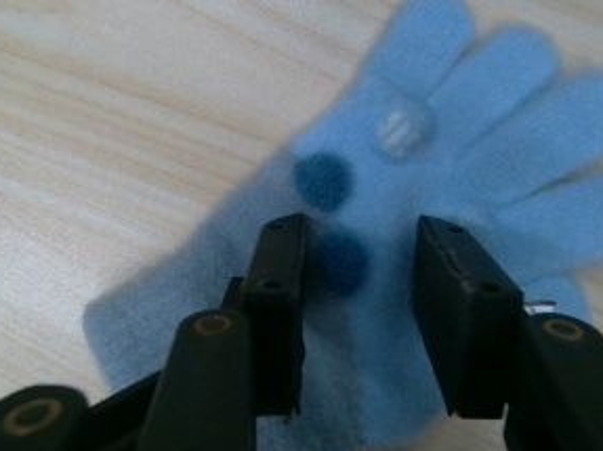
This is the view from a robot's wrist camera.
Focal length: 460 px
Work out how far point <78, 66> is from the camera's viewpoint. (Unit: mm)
around 112 mm
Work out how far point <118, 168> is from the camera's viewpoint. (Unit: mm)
around 112 mm
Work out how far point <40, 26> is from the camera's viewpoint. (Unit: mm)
around 112 mm
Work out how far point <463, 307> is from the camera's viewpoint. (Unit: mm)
around 69 mm
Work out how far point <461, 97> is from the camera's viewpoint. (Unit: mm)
around 103 mm
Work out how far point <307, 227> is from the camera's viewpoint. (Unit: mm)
around 101 mm
